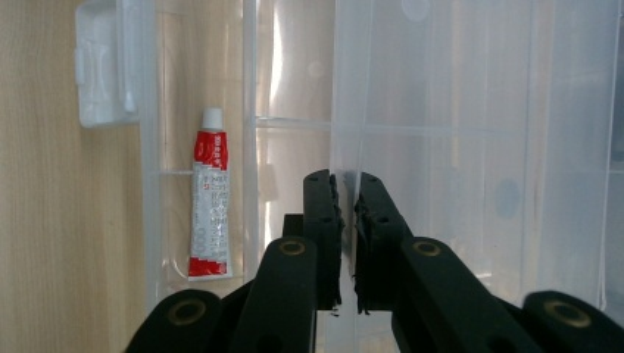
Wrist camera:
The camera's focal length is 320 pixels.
Input: So how far away from us is the spot at pixel x=66, y=271 in this picture?
Output: approximately 21.5 centimeters
Input: So how far away from us is the spot at pixel x=255, y=300 in this picture?
Output: approximately 5.6 centimeters
Input: So how far away from us is the small red-and-white tube at x=206, y=202 in this picture?
Output: approximately 21.7 centimeters
Input: So how far away from us is the spot at pixel x=161, y=218 in this picture?
Output: approximately 22.0 centimeters
Input: So how far away from us is the spot at pixel x=436, y=265 in this picture?
Output: approximately 6.6 centimeters
